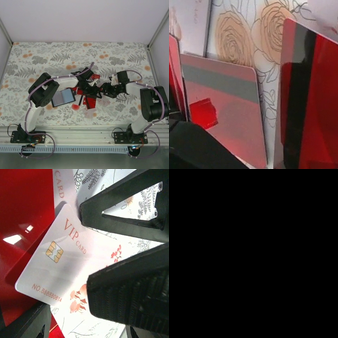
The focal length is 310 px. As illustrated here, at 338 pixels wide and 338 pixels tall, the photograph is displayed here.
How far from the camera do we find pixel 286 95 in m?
0.137

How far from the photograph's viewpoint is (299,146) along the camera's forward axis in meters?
0.137

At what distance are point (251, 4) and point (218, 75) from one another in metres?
0.054

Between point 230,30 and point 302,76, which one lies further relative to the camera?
point 230,30

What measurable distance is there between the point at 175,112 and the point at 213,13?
9.6 cm

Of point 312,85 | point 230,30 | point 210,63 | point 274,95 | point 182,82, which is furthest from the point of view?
point 182,82

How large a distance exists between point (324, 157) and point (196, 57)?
0.368 ft

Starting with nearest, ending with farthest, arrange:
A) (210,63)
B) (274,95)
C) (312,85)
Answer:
1. (312,85)
2. (274,95)
3. (210,63)

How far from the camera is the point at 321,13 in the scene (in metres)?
0.109

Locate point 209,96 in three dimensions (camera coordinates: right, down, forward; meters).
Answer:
(-0.026, 0.008, 0.204)

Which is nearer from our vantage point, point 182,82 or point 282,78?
point 282,78

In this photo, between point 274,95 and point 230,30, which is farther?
point 230,30

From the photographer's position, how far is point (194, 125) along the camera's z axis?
0.486ft

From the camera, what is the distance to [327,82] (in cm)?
11.4

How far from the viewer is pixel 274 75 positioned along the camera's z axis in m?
0.143

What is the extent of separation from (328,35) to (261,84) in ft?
0.179

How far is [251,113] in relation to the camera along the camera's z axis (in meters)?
0.166

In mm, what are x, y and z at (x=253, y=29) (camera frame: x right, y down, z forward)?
(1, -25, 149)

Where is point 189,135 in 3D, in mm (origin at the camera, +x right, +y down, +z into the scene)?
(-26, 22, 142)

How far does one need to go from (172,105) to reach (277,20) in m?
0.148

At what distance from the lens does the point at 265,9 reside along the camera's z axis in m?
0.138

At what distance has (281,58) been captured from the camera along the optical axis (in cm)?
13.5

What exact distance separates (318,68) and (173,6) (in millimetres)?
136
